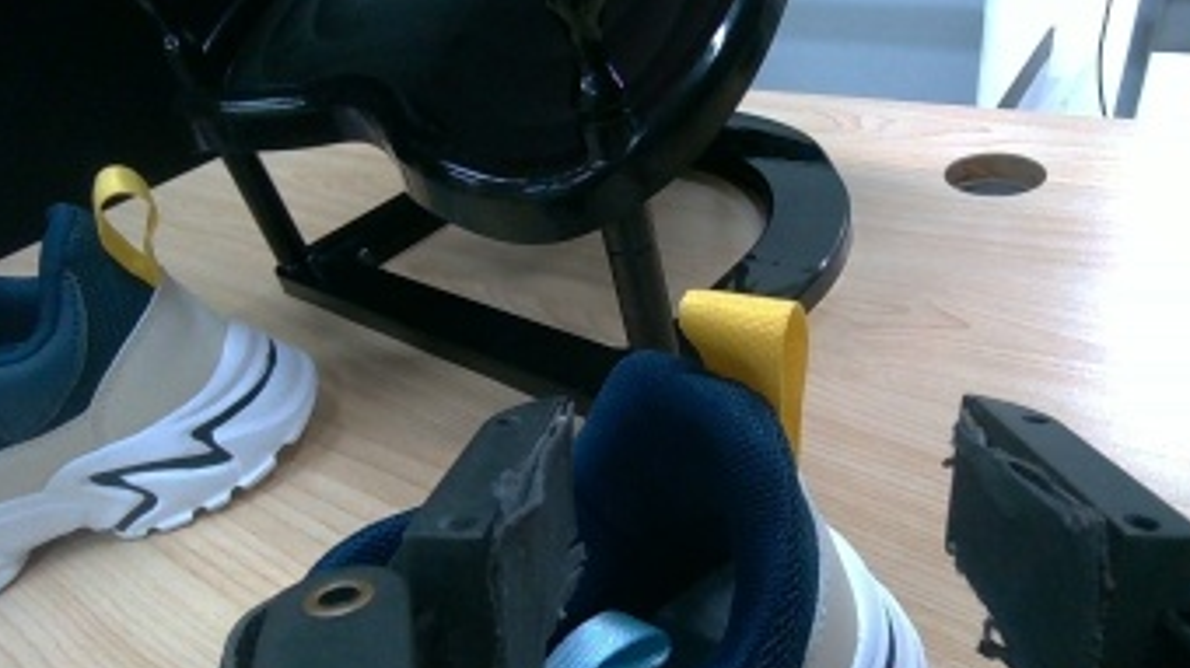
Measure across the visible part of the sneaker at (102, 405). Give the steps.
Physical size ≈ 9.9 cm
Edges: (42, 257), (152, 530)
Size in pixels = sqrt((152 - 42)^2 + (530 - 257)^2) = 294 px
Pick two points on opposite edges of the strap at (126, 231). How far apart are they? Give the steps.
Physical size ≈ 3.3 cm
Edges: (120, 165), (131, 269)
Size in pixels = sqrt((131 - 120)^2 + (269 - 165)^2) = 105 px
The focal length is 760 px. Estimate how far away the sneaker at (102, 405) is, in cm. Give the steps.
Depth = focal length * physical size / size in pixels = 760 * 9.9 / 294 = 25.6 cm
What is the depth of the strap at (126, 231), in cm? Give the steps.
Depth = focal length * physical size / size in pixels = 760 * 3.3 / 105 = 23.9 cm
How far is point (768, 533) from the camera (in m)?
0.125
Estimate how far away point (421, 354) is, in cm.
33.9
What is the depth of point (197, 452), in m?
0.268
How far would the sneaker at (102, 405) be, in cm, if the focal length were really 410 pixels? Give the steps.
Depth = focal length * physical size / size in pixels = 410 * 9.9 / 294 = 13.8 cm
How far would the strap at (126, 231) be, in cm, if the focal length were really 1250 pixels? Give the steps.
Depth = focal length * physical size / size in pixels = 1250 * 3.3 / 105 = 39.3 cm
